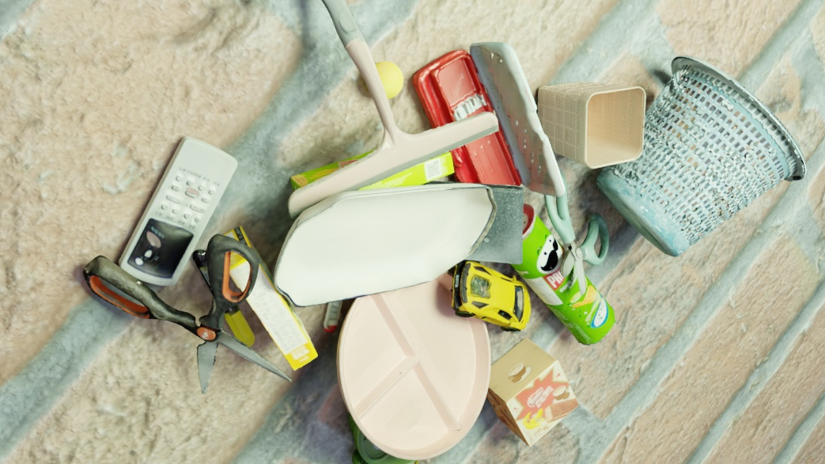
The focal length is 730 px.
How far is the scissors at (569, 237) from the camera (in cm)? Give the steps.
Edge pixels: (560, 194), (585, 293)
Real span parallel to the image plane ≈ 13.4 cm
Span in pixels = √((585 − 560)² + (293 − 194)²) = 102 px
Distance from the camera = focal length × real span ÷ span in pixels = 730 × 13.4 ÷ 102 = 95.9 cm
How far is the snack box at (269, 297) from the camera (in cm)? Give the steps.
Edge pixels: (225, 233), (307, 364)
Real span parallel to the image plane ≈ 16.1 cm
Span in pixels = √((307 − 225)² + (364 − 233)²) = 155 px
Distance from the camera = focal length × real span ÷ span in pixels = 730 × 16.1 ÷ 155 = 75.8 cm
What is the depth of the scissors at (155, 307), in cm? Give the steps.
Edge pixels: (89, 288), (258, 256)
Real span parallel to the image plane ≈ 16.9 cm
Span in pixels = √((258 − 89)² + (288 − 256)²) = 172 px
Distance from the camera = focal length × real span ÷ span in pixels = 730 × 16.9 ÷ 172 = 71.7 cm
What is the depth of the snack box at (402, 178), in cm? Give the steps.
Edge pixels: (293, 175), (452, 174)
Real span parallel to the image plane ≈ 17.1 cm
Span in pixels = √((452 − 293)² + (175 − 174)²) = 159 px
Distance from the camera = focal length × real span ÷ span in pixels = 730 × 17.1 ÷ 159 = 78.5 cm
